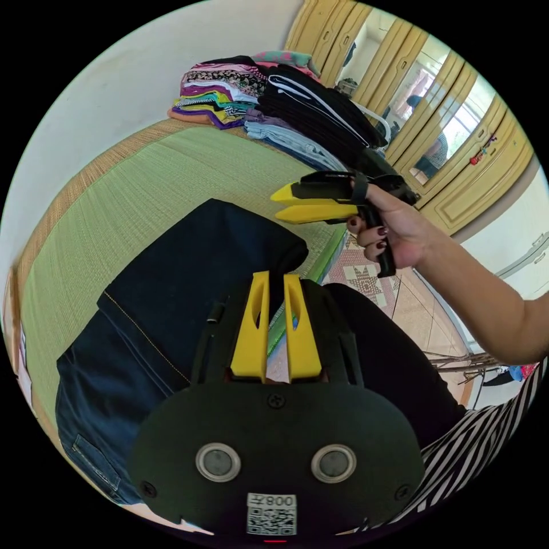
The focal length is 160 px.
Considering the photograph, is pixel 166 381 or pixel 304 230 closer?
pixel 166 381

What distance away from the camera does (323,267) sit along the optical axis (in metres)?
0.333

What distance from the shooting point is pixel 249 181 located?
0.389 m

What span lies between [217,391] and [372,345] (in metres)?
0.261

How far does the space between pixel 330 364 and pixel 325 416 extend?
0.082 feet

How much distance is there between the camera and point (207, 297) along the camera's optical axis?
0.232 meters

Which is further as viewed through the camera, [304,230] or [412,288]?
[412,288]

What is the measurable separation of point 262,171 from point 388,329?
510 mm

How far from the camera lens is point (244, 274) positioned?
0.248 meters

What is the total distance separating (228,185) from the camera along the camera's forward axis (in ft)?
1.207

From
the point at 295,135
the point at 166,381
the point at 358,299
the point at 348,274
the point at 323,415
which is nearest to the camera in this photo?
the point at 323,415

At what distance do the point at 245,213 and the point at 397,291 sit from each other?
1.517 meters

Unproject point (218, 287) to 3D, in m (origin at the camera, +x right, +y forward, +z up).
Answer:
(-0.092, 0.238, -0.013)

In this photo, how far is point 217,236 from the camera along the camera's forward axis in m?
0.267

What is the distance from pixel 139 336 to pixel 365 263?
54.71 inches

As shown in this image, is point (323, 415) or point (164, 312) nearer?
point (323, 415)

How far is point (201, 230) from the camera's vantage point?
0.878ft

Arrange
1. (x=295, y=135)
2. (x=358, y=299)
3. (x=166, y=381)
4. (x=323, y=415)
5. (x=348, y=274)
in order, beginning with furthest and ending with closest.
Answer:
(x=348, y=274)
(x=295, y=135)
(x=358, y=299)
(x=166, y=381)
(x=323, y=415)

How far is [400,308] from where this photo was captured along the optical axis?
1.179 metres

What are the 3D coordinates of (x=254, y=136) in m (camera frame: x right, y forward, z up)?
(-0.094, 0.481, 0.561)

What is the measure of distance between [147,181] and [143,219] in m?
0.165

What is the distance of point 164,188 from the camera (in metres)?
0.327

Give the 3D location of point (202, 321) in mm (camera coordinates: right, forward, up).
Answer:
(-113, 220, -62)
